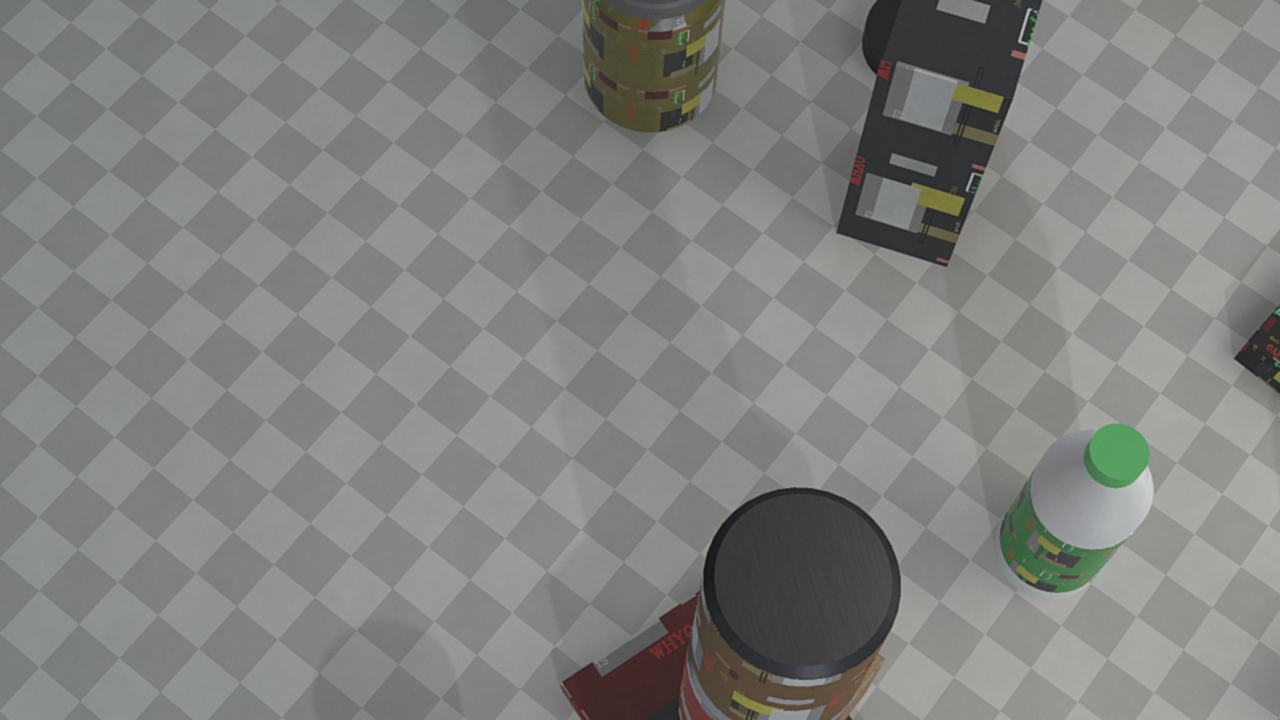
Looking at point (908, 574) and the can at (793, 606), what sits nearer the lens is the can at (793, 606).
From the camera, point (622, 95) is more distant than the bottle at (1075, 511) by 18.4 cm.
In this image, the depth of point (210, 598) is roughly 108.9 cm.
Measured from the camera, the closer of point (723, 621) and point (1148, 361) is point (723, 621).
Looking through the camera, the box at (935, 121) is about 103.1 cm away.
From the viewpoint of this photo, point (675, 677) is 106.1 cm away.
